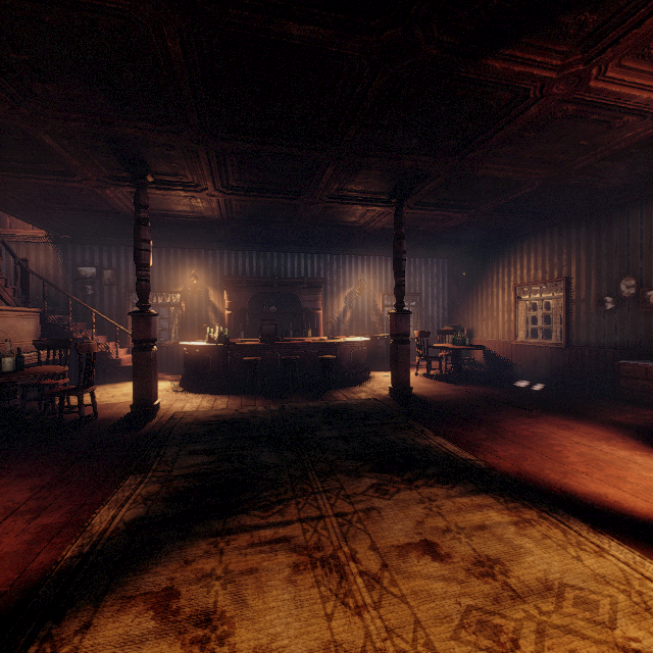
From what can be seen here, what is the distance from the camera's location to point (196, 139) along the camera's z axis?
439cm

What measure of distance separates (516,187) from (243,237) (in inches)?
270

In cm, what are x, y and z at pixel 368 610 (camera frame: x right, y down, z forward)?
(21, 142, 163)

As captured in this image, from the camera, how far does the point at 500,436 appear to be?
414cm

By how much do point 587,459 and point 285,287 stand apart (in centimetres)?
841

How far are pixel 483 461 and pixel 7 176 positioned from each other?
8.20 m

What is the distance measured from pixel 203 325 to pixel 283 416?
565 centimetres

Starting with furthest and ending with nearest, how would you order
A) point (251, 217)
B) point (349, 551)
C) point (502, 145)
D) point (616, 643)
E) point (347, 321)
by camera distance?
point (347, 321), point (251, 217), point (502, 145), point (349, 551), point (616, 643)

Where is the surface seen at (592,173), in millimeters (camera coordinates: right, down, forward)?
(4541, -2606, 5578)

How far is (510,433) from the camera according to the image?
425cm

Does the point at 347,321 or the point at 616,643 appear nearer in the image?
the point at 616,643

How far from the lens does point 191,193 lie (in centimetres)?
623

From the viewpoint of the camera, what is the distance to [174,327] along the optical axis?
989 centimetres

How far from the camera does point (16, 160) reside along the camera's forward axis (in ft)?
16.1

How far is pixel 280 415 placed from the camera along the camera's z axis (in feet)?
16.3

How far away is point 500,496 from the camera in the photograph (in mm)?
2656

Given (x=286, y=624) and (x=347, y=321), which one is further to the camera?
(x=347, y=321)

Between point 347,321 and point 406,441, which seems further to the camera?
point 347,321

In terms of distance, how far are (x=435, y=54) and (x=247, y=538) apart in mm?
4318

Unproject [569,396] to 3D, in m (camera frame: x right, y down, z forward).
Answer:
(4.65, 1.33, 6.23)

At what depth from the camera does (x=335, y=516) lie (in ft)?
7.89

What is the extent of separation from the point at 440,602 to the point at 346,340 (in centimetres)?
700

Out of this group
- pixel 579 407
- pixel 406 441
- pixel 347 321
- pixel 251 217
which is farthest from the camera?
pixel 347 321
